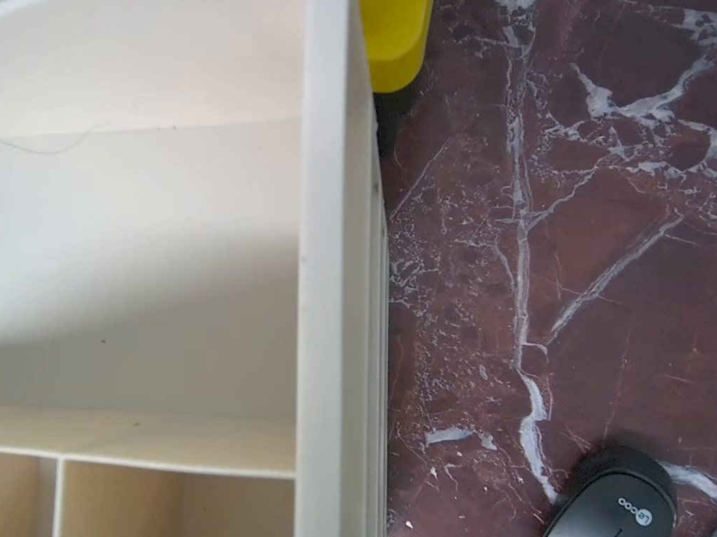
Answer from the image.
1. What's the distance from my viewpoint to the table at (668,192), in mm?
365
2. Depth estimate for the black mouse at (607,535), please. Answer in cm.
30.7
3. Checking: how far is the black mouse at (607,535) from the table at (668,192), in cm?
22.2
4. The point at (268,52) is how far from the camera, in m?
0.123
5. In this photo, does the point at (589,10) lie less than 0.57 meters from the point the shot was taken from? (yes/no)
Yes
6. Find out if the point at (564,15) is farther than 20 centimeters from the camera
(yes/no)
Yes
